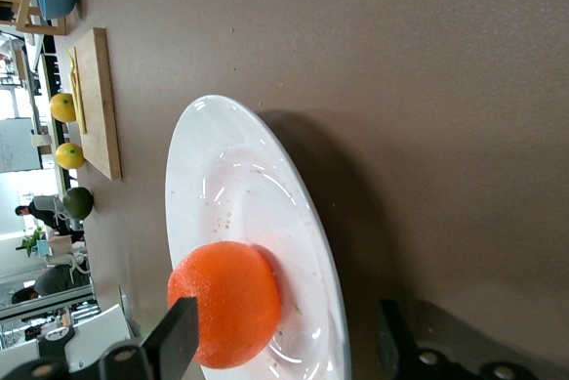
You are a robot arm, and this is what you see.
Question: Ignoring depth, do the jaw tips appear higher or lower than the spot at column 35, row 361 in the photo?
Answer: higher

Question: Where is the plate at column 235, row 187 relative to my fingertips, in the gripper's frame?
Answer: left by 4.3cm, up by 4.1cm and forward by 10.2cm

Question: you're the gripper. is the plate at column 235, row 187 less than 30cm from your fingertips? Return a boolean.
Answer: true

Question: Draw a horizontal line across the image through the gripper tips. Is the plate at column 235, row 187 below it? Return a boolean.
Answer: false

